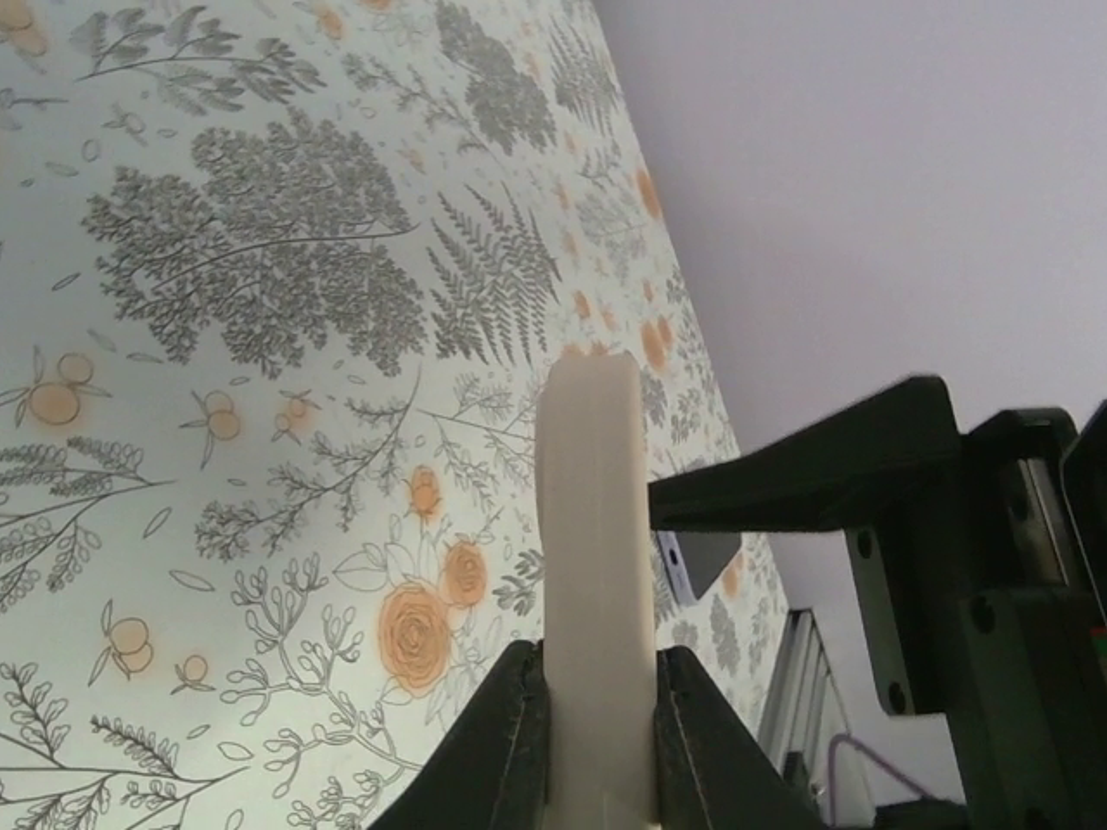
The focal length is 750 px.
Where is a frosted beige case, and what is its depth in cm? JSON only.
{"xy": [592, 431], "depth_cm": 9.0}
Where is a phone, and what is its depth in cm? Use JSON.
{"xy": [694, 554], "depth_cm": 52.1}
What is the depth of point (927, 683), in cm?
18.4
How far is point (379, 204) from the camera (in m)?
0.321
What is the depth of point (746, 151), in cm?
71.8
